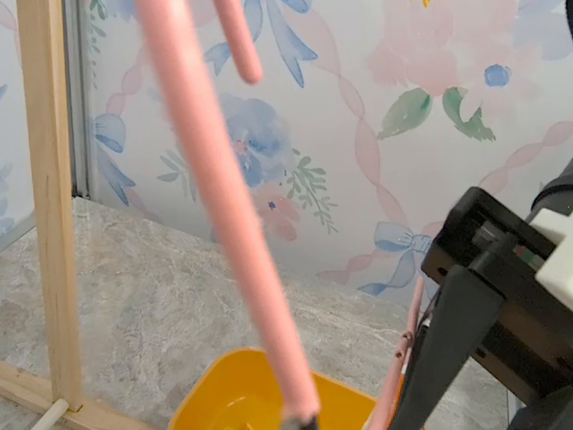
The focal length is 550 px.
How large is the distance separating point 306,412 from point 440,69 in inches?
26.97

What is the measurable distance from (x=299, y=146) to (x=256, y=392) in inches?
13.55

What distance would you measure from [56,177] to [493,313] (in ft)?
1.191

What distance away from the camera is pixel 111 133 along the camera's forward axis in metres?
0.900

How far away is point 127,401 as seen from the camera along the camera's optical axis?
1.968ft

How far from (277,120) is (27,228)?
39.1cm

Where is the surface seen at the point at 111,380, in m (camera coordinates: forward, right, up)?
(0.618, -0.192, -0.173)

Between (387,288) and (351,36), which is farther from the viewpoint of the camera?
(387,288)

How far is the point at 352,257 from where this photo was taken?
0.864 meters

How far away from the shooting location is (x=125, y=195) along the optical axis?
0.946 meters

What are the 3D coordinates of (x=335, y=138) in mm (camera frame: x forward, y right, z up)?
(785, 73, 101)

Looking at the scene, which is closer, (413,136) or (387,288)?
(413,136)

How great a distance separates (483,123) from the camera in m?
0.710

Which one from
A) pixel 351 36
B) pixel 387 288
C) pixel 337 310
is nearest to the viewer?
pixel 351 36

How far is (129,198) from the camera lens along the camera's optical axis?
946mm

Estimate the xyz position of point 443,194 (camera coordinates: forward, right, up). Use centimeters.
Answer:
(77.1, 22.8, 2.7)

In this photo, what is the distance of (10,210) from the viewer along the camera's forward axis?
830mm

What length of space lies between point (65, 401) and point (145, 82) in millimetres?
456

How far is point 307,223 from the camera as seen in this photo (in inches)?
33.94

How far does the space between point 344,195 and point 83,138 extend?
1.415ft

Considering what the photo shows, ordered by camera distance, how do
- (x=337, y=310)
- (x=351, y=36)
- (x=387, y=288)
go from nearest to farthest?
(x=351, y=36) → (x=337, y=310) → (x=387, y=288)

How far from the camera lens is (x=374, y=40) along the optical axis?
0.708 metres
